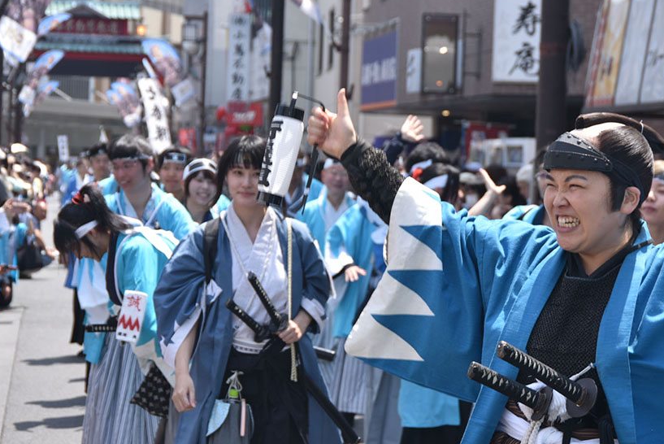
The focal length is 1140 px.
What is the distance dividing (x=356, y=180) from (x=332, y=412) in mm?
1721

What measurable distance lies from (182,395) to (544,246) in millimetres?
1847

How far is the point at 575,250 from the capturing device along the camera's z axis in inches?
107

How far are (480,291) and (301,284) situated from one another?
176 cm

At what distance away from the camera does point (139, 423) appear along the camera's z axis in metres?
5.85

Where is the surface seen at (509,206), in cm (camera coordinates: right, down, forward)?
(141, -12, 902)

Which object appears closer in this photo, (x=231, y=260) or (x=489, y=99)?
(x=231, y=260)

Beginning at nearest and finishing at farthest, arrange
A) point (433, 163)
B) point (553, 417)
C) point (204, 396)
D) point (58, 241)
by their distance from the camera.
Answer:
1. point (553, 417)
2. point (204, 396)
3. point (58, 241)
4. point (433, 163)

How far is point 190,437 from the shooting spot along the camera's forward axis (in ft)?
14.1

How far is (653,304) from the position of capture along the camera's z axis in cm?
259

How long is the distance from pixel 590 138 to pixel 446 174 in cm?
391

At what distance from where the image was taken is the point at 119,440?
19.1ft

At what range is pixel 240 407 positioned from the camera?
4.33m

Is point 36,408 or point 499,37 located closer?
point 36,408

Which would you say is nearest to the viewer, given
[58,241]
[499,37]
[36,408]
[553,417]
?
[553,417]

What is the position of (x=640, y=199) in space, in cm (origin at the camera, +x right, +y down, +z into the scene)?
(75, -5, 277)

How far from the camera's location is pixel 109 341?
6033 mm

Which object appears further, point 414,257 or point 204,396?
point 204,396

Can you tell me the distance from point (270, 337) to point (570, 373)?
1950 millimetres

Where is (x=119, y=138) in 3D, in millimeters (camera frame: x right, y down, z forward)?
(-1185, -465, 6393)

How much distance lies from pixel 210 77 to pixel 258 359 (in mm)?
52237

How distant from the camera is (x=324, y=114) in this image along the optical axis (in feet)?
10.2

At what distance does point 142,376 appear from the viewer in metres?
5.93
